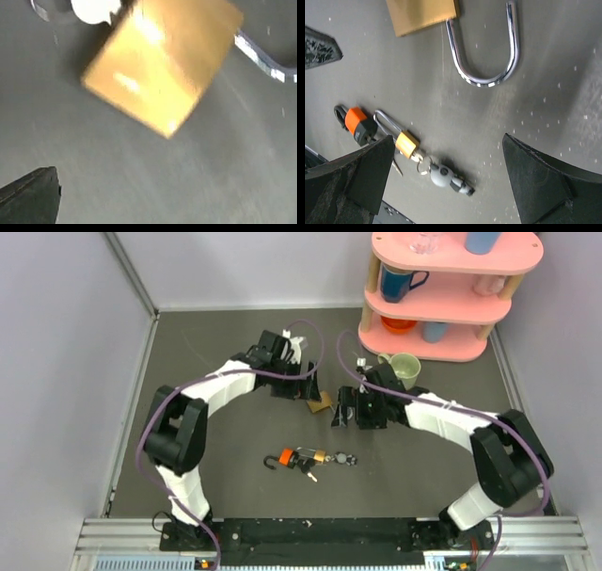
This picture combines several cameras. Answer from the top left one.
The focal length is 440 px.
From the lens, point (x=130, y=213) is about 222mm away.
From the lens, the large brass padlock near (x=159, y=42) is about 183mm away.
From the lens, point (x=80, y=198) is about 208mm away.
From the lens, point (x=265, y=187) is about 255mm away.
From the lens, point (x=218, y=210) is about 245mm away.
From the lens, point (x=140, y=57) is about 181mm away.
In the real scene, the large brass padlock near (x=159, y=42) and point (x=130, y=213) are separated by 89mm, point to point.
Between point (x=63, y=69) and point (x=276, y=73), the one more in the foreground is point (x=63, y=69).
